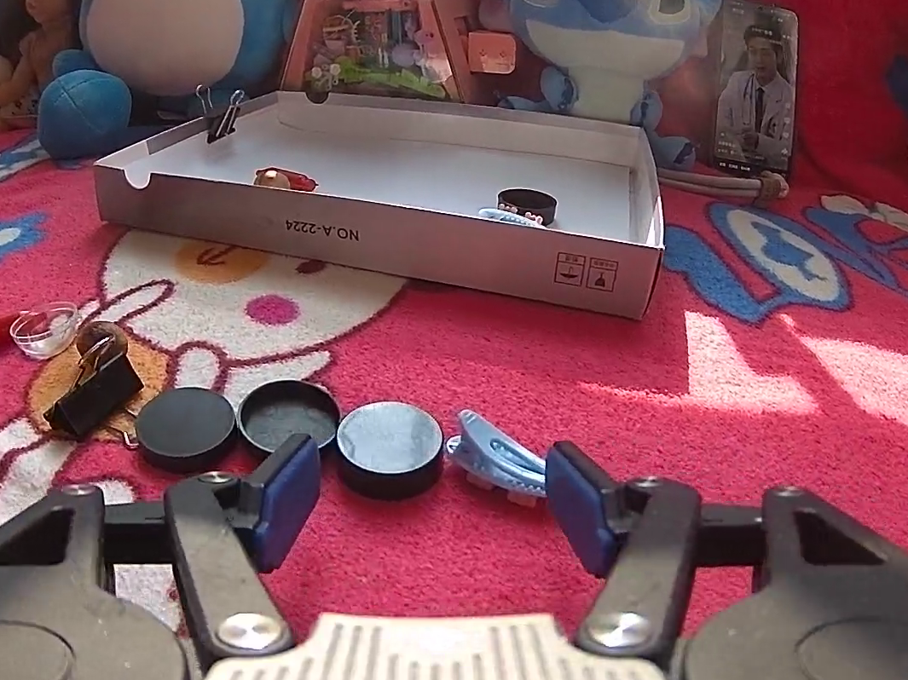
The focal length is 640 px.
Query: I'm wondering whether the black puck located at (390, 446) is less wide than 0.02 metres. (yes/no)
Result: no
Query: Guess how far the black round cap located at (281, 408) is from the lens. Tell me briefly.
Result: Looks like 0.20 metres.
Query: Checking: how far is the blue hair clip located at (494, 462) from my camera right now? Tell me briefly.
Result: I'd say 0.18 metres.
